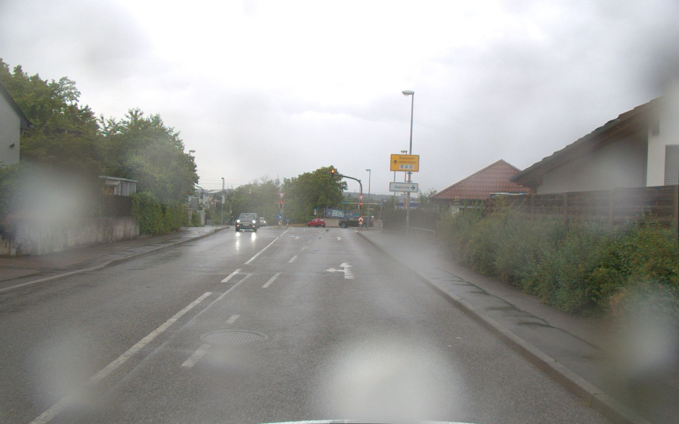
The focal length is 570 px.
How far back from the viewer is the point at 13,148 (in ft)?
67.1

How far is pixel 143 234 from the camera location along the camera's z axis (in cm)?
2570

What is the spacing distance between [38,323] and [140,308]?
148cm

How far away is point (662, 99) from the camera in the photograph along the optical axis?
12580 millimetres

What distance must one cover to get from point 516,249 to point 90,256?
1180 cm

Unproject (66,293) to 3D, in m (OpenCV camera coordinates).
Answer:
(-4.95, 1.44, 10.16)

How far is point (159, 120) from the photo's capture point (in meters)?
52.8

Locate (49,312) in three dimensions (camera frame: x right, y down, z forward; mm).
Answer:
(-4231, 1424, 8183)

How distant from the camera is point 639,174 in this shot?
14669 millimetres

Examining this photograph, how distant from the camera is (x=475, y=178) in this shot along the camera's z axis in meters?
38.2

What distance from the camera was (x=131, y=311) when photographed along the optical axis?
328 inches

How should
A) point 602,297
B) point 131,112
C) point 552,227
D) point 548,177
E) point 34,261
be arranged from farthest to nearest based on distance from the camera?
point 131,112 → point 548,177 → point 34,261 → point 552,227 → point 602,297

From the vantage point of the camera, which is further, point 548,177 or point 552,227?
point 548,177

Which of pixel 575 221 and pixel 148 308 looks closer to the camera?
pixel 148 308

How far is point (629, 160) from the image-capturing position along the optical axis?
14.8 m

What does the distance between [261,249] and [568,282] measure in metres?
15.3

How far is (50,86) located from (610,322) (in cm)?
4905

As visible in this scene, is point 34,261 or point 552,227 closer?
point 552,227

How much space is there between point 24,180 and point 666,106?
53.6 feet

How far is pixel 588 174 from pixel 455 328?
950 centimetres

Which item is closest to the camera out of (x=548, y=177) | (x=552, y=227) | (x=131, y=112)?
(x=552, y=227)

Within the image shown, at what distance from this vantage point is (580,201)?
38.0 ft

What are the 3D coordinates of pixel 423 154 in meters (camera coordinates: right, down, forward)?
(4.32, -2.87, 31.50)
